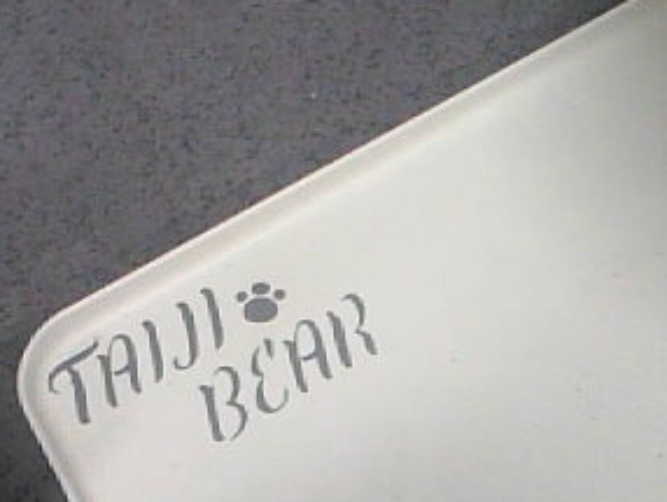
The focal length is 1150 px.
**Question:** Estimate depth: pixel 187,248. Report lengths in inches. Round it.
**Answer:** 20 inches from the camera.

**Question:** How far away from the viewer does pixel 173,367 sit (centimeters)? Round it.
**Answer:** Estimated at 48 centimeters.

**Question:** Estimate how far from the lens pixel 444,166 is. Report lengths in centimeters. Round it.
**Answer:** The depth is 52 centimeters.

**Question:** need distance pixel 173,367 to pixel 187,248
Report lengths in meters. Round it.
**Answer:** About 0.05 meters.

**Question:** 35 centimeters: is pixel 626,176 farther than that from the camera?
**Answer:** Yes

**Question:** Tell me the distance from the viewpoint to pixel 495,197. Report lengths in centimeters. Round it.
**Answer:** 51 centimeters or so.

